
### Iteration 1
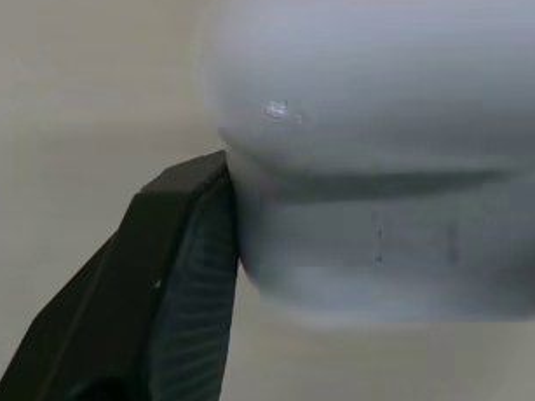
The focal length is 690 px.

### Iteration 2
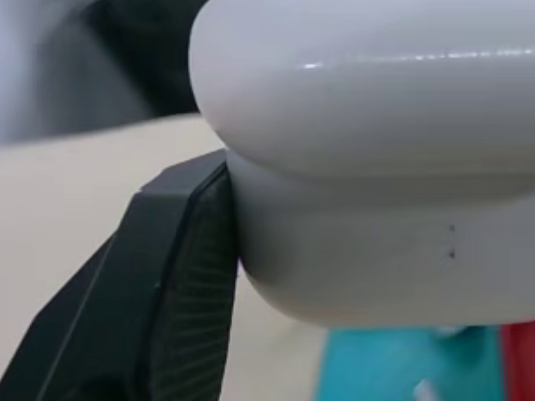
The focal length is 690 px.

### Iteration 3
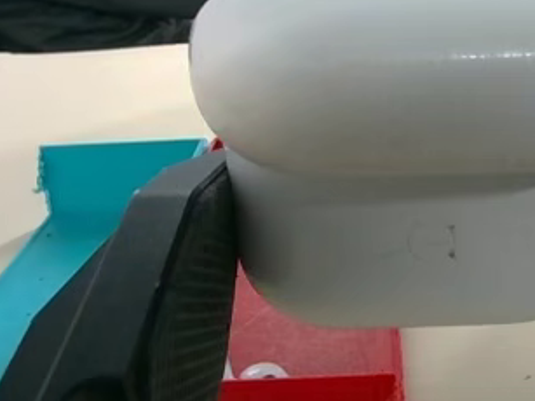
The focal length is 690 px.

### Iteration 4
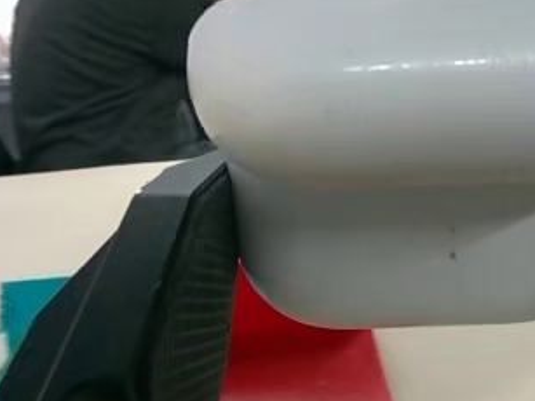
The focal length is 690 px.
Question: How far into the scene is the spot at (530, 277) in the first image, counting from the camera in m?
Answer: 0.082 m

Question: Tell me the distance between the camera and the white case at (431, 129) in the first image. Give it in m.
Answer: 0.070 m

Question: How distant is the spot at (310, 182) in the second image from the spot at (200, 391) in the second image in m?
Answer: 0.027 m

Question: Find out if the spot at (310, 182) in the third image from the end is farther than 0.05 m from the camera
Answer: yes

